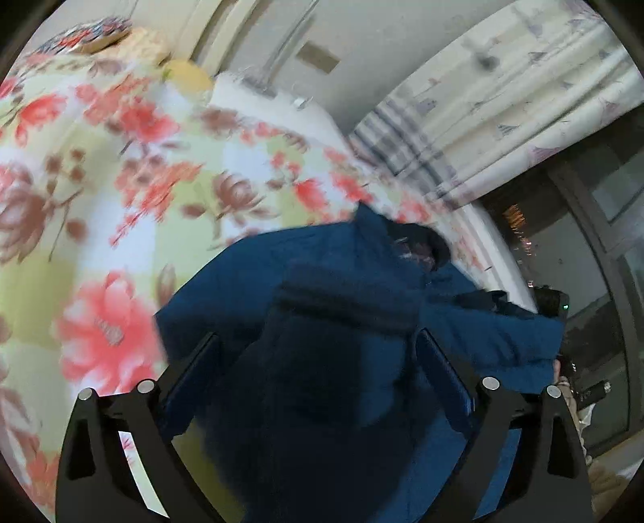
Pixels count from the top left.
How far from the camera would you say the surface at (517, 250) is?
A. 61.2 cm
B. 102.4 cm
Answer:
B
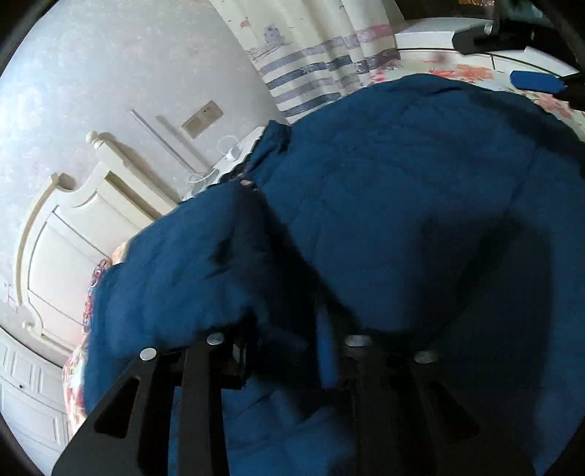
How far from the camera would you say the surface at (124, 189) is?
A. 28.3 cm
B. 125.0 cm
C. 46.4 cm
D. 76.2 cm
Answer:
D
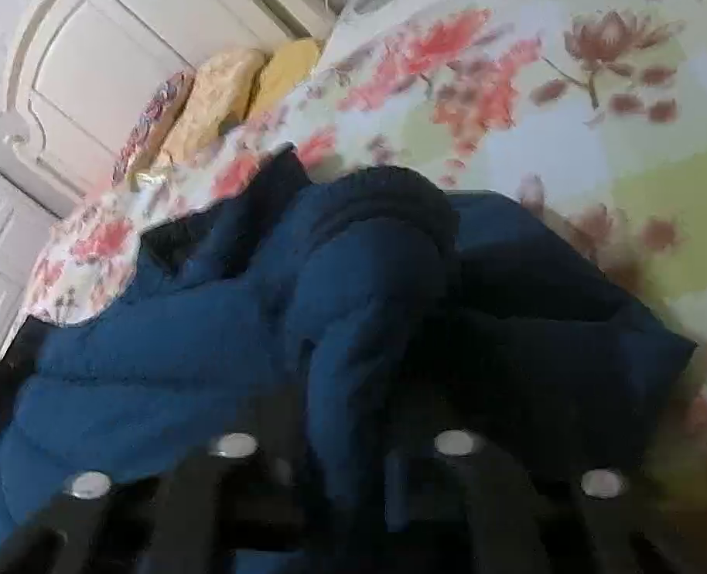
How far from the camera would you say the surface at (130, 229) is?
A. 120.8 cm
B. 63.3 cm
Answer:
B
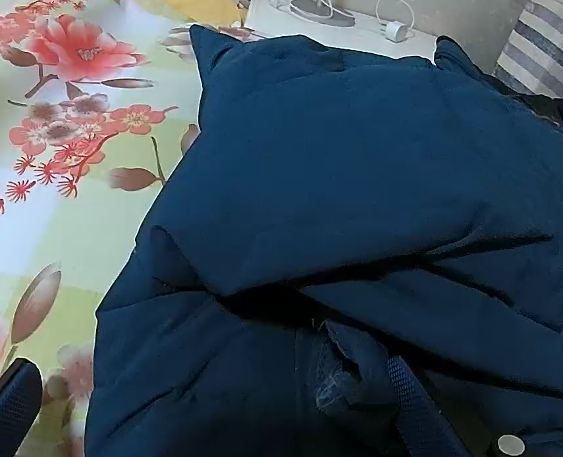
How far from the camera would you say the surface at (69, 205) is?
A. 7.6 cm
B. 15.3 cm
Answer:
B
